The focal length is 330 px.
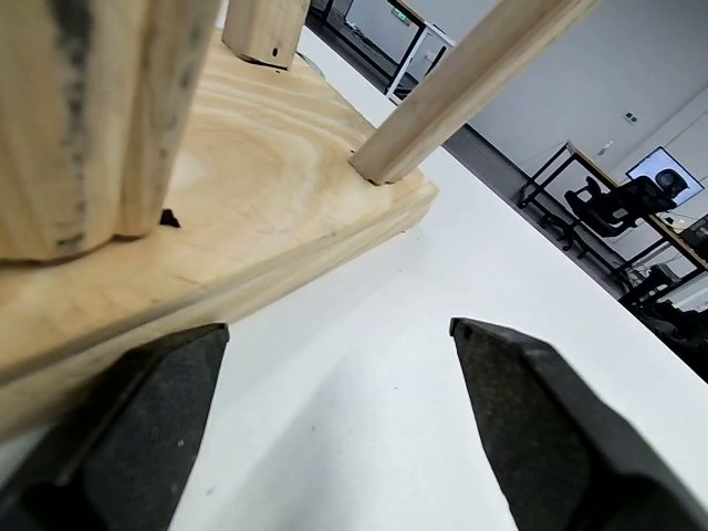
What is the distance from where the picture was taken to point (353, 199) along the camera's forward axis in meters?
0.155

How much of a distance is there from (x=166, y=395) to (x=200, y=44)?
6.7cm

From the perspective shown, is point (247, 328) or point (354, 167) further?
point (354, 167)

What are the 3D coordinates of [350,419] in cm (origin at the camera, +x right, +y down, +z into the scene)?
(0.0, 4.4, 11.6)

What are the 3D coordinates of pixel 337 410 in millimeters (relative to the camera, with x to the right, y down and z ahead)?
(-4, 40, 115)

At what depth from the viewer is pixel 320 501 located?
9.6 cm

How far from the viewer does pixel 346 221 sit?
0.457ft

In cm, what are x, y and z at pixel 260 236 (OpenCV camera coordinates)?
(-2.8, -1.8, 10.6)

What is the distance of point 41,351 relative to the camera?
0.205 feet

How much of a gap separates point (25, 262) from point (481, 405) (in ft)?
0.348

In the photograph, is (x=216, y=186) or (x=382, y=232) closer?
(x=216, y=186)

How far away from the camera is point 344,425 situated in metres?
0.114

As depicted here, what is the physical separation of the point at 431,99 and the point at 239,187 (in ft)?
0.310

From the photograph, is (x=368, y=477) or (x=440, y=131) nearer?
(x=368, y=477)

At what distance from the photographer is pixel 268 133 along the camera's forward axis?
15.3 centimetres

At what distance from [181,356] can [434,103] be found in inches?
5.67

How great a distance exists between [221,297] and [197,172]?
4.6cm

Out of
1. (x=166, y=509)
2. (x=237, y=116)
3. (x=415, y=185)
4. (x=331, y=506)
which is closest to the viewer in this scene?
(x=166, y=509)

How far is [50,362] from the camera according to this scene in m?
0.065

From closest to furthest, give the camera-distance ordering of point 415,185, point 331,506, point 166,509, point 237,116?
1. point 166,509
2. point 331,506
3. point 237,116
4. point 415,185

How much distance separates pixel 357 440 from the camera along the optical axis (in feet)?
0.371

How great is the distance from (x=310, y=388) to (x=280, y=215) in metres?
0.061

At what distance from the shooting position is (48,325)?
2.54 inches
